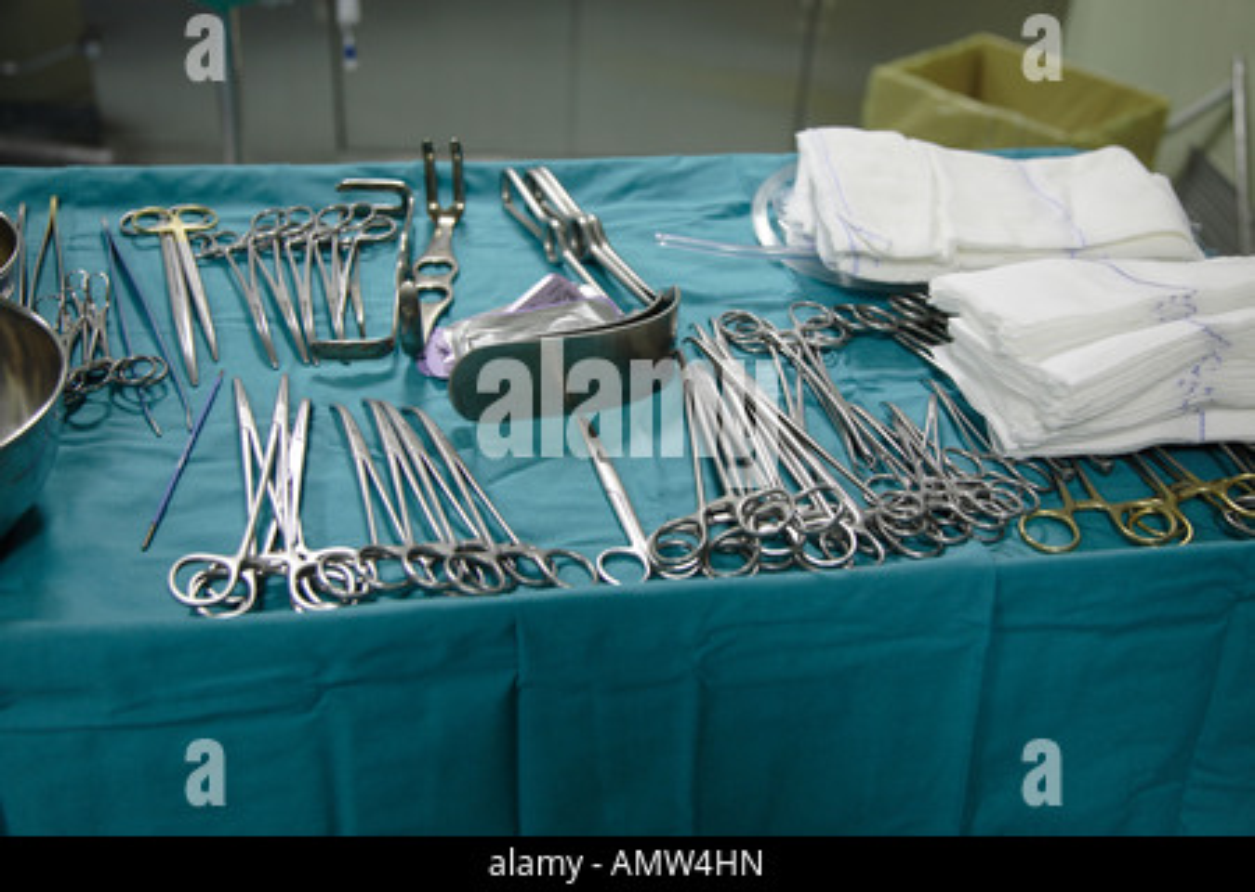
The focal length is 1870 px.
what is distance of the white folded towel located at <971, 207> to the camera
No need to be exact.

1.7 m

What's the as-the-crow-flies distance from the white folded towel located at <971, 207> to the long straight forceps located at <246, 553>? No need to be exact.

0.7 m

I'd like the distance from the camera to the yellow bin. No need to be exact.

2.4 m

How far from the camera would you say pixel <812, 65> is? No need to be exact.

3.0 m

distance camera the long straight forceps located at <246, 553>
No need to be exact.

1.3 m

the camera and pixel <612, 653> more than 3 m apart? Return a boolean.

False

I'd like the distance from the camera to pixel <1016, 550>. No need to be exact.

1.4 m

